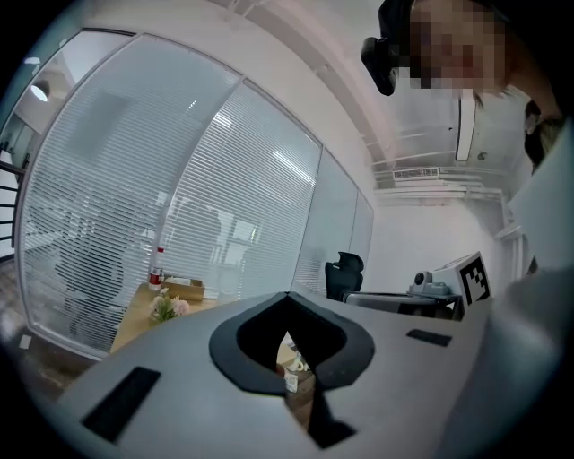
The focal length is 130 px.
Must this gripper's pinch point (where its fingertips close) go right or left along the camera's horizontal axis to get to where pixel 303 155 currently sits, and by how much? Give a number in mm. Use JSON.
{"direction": "right", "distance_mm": 154}

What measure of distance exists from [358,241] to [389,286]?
126.3 cm

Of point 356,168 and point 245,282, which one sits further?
point 356,168

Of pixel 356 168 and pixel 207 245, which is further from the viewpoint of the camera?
pixel 356 168

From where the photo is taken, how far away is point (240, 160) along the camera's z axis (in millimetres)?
837

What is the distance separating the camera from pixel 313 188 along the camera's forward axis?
4.288 ft

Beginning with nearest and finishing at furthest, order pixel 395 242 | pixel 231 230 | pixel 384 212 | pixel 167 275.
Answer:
pixel 167 275
pixel 231 230
pixel 395 242
pixel 384 212

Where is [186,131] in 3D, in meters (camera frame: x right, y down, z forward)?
(-0.592, -0.573, 0.583)

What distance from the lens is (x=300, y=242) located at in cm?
122.8

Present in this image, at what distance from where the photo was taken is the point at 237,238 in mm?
858

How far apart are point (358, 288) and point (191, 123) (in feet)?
5.413

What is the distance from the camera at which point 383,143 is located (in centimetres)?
202.6

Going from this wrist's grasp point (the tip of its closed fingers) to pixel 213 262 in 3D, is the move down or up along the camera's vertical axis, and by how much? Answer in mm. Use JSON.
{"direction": "down", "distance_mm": 156}

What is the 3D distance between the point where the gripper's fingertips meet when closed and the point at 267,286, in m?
1.010

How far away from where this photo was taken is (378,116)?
1599mm

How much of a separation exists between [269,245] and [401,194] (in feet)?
10.015

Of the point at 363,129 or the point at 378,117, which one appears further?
the point at 363,129

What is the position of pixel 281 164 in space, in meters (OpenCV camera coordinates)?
(-0.046, -0.527, 1.048)

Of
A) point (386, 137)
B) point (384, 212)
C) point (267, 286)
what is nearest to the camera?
point (267, 286)

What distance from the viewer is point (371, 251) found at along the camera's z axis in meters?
2.616

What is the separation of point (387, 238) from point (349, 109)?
8.584ft

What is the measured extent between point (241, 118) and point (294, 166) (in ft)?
1.900

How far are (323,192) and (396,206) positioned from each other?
2429mm

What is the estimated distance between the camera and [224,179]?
783 mm

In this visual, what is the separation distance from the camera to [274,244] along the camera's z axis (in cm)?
105.0

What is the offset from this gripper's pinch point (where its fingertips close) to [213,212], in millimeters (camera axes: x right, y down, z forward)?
(-448, -148, 647)

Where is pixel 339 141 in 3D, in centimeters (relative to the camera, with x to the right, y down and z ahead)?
(73.4, -122.1, 162.7)
